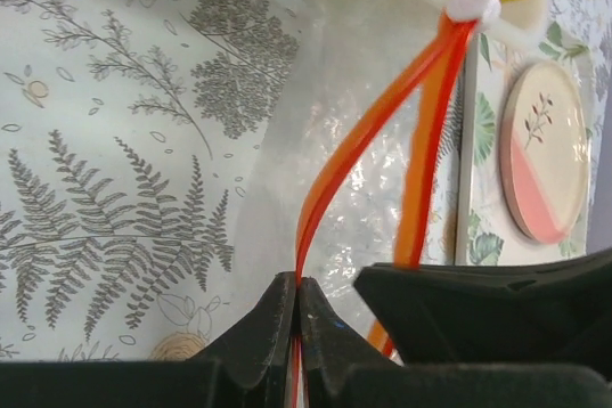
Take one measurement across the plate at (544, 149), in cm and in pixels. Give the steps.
Real size ≈ 20.5 cm
Edges: (544, 62), (544, 243)
Size in pixels = 243 − 62 = 181 px
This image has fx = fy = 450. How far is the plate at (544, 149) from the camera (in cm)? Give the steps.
Depth = focal length × real size / size in pixels = 450 × 20.5 / 181 = 51.0 cm
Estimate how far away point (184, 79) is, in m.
0.25
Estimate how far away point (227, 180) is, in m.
0.27
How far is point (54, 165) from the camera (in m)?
0.21
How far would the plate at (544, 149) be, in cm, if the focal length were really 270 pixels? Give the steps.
Depth = focal length × real size / size in pixels = 270 × 20.5 / 181 = 30.6 cm
